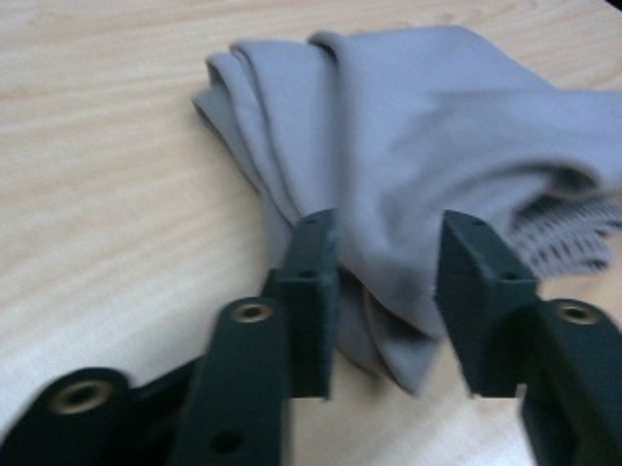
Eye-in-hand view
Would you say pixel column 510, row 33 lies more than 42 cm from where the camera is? Nope.
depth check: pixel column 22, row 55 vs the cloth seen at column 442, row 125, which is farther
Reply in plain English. Pixel column 22, row 55 is the farther one.
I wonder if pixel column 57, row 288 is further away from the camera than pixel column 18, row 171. Nope.
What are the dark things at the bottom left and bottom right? They are the fingers of a gripper.
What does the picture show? A robot gripper's two dark fingers are positioned over a crumpled grey cloth on a light wood-grain surface.
